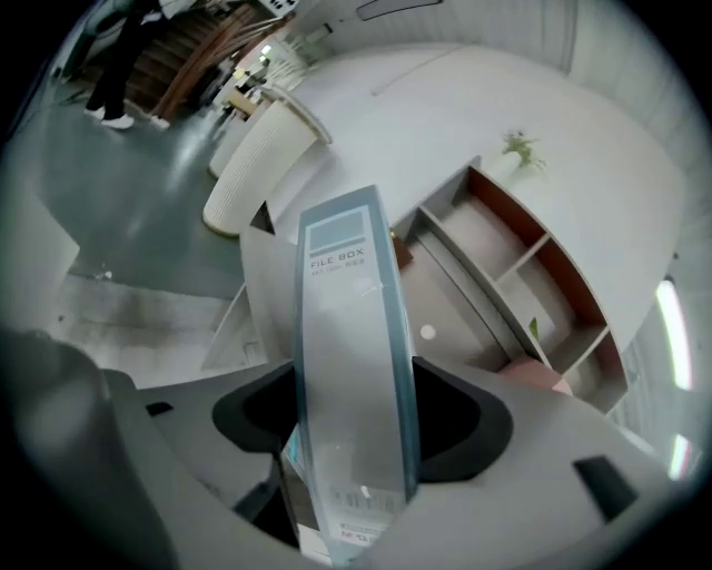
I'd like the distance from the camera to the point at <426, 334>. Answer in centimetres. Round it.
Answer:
about 51 centimeters
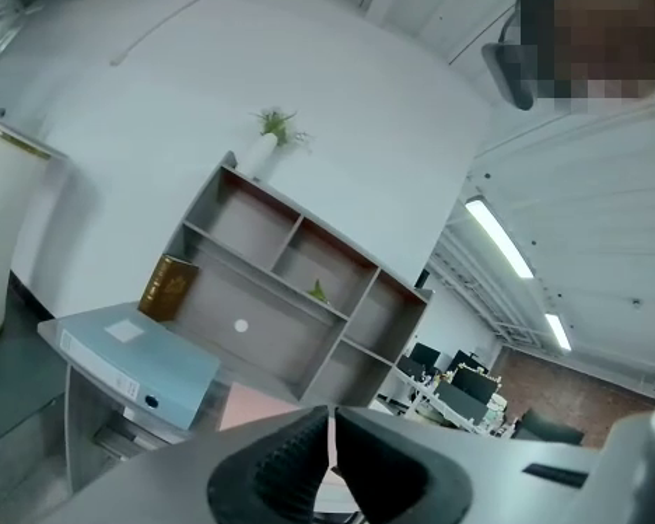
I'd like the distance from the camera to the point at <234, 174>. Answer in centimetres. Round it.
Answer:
about 63 centimeters
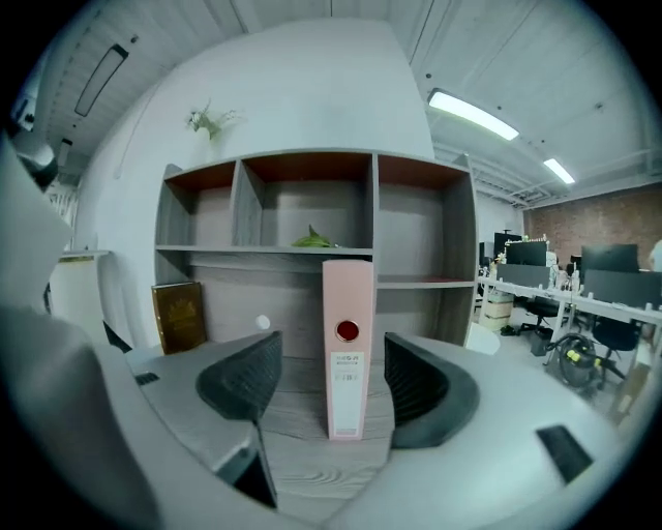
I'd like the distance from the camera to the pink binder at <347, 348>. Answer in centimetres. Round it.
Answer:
about 18 centimeters
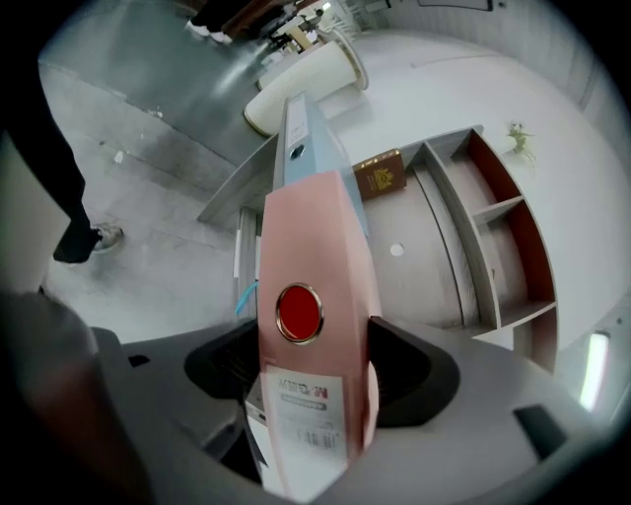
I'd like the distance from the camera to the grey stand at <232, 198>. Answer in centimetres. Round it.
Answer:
about 52 centimeters
